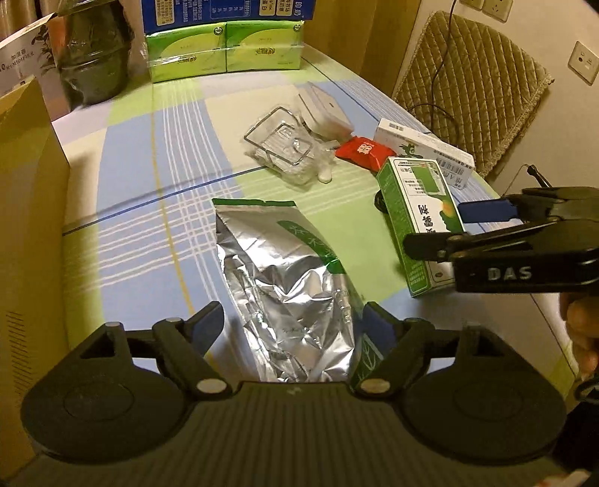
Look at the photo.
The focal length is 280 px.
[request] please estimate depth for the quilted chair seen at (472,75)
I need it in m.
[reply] 0.560 m
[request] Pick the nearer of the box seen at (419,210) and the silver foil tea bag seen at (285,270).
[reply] the silver foil tea bag
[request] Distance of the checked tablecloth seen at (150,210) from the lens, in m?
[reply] 0.232 m
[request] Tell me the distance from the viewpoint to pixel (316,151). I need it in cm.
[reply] 27.3 cm
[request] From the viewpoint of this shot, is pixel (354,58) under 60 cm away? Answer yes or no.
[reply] no
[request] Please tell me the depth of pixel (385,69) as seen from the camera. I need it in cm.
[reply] 80.6 cm
